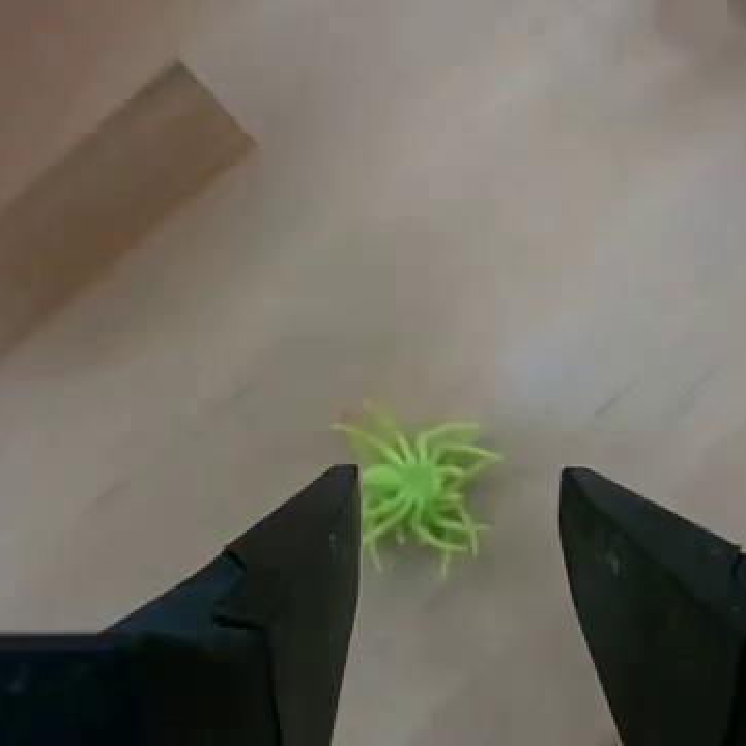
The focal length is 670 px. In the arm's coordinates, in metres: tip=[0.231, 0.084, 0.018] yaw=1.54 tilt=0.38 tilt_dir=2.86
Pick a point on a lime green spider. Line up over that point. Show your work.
Lime green spider: pixel (417, 469)
Where the gripper would land: (439, 476)
Error right in the image: about -0.005 m
Error up in the image: about 0.002 m
Image right, in the arm's axes = (cos(yaw), sin(yaw)) = (cos(1.54), sin(1.54)) = (0.031, 1.000)
Image up, in the arm's axes = (-sin(yaw), cos(yaw)) = (-1.000, 0.031)
Move = error right * image right + error up * image up = -0.005 * (0.031, 1.000) + 0.002 * (-1.000, 0.031) = (-0.002, -0.005) m
New position = tip + move = (0.231, 0.084) + (-0.002, -0.005) = (0.229, 0.079) m
Length of the move = sqrt((-0.002)^2 + (-0.005)^2) = 0.005 m
Lined up to begin with (within 0.02 m)? 0.005 < 0.02, so yes
